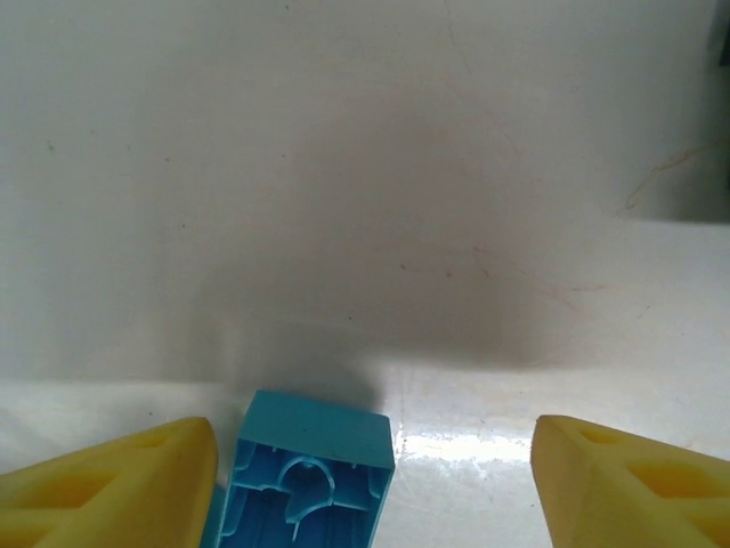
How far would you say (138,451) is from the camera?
7.6 cm

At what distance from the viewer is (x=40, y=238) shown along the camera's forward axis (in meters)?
0.10

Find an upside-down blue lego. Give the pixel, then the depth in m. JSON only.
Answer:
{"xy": [306, 474], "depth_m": 0.092}

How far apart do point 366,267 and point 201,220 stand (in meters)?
0.04

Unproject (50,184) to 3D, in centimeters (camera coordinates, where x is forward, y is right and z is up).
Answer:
(9.7, -6.9, 2.0)

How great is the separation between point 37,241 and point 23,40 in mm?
42

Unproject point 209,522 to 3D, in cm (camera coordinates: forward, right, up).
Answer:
(10.9, -3.8, -6.1)

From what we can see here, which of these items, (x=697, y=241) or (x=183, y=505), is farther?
(x=697, y=241)

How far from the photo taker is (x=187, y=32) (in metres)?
0.09

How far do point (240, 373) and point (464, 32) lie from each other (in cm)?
9.1

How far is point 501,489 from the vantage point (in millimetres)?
116

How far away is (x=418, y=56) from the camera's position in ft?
0.30

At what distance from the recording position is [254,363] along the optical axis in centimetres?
10.7

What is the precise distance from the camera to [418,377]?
10.9cm

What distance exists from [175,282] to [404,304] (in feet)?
0.17

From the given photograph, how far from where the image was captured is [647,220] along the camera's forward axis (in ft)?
0.33

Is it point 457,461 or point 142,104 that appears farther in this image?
point 457,461
